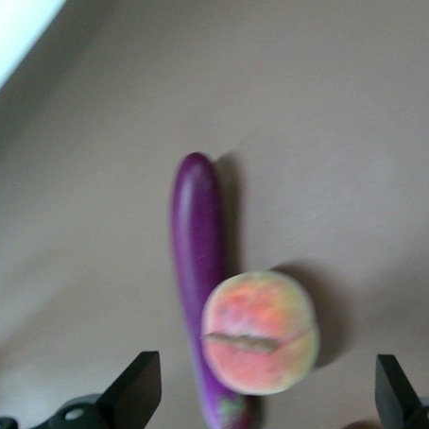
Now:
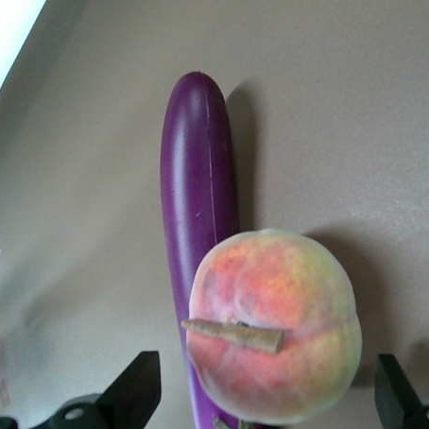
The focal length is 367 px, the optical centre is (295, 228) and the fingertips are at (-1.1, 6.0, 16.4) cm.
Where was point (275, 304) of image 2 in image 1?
[269, 324]
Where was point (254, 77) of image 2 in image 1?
[236, 150]
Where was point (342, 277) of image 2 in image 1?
[307, 301]
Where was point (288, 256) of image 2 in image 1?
[275, 293]
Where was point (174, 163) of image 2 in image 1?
[180, 221]
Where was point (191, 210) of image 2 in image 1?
[195, 254]
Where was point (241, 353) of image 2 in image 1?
[247, 354]
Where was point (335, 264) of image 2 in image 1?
[303, 293]
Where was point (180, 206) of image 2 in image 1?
[186, 251]
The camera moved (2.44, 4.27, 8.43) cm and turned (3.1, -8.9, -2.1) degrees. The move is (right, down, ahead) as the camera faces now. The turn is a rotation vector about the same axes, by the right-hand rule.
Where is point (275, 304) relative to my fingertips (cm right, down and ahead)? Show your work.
Match in image 1: (269, 324)
Lens distortion: small
Without the rotation = (269, 324) rotated by (-3.1, 8.9, 2.1) degrees = (322, 346)
Parallax in x = 322 - 275 = 47 px
Pixels from centre = 322 - 295 = 27 px
Depth = (focal length · move right - pixels from centre · move ahead) / parallax = (367 · 2.44 - 27 · 8.43) / 47 = (895.48 - 227.61) / 47 = 667.87 / 47 = 14.2 cm
Right of the camera = (x - centre x) · depth / focal length = (275 - 295) · 14.2 / 367 = -0.8 cm
Down from the camera = (y - centre y) · depth / focal length = (304 - 228) · 14.2 / 367 = 2.9 cm
Offset = (right, down, depth) - fingertips = (-0.8, 2.9, 14.2) - (-1.1, 6.0, 16.4) = (0.3, -3.1, -2.2) cm
If I closed now, would that point be between the fingertips? no
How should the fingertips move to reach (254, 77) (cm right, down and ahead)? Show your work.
Match in image 1: (236, 150)
Lens distortion: small
Without the rotation = (236, 150) rotated by (-3.1, 8.9, 2.1) degrees = (296, 170)
Parallax in y = 170 - 77 = 93 px
Pixels from centre = 170 - 228 = -58 px
Depth = (focal length · move down - pixels from centre · move ahead) / parallax = (367 · 4.27 - (-58) · 8.43) / 93 = (1567.09 - (-488.94)) / 93 = 2056.03 / 93 = 22.1 cm
Right of the camera = (x - centre x) · depth / focal length = (254 - 295) · 22.1 / 367 = -2.5 cm
Down from the camera = (y - centre y) · depth / focal length = (77 - 228) · 22.1 / 367 = -9.1 cm
Offset = (right, down, depth) - fingertips = (-2.5, -9.1, 22.1) - (-1.1, 6.0, 16.4) = (-1.4, -15.1, 5.7) cm
If I closed now, would that point be between the fingertips? no
